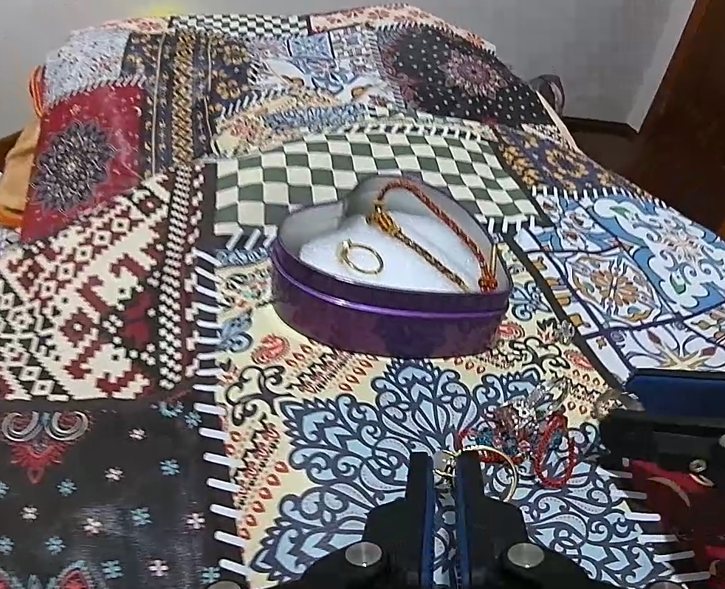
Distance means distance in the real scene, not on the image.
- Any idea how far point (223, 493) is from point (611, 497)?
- Measured in 3D, the distance from point (223, 493) to point (611, 497) is 13.5cm.
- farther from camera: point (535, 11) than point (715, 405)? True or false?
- True.
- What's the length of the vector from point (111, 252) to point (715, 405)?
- A string stretched from point (111, 252) to point (715, 405) would measure 28.6cm.
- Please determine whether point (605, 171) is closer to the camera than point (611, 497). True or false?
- False.
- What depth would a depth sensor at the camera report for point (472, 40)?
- From where the picture was taken, point (472, 40) is about 70.6cm away.
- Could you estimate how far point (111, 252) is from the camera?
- The camera is separated from point (111, 252) by 22.0cm.
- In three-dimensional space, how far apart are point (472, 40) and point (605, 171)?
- Point (472, 40) and point (605, 171) are 49.1cm apart.
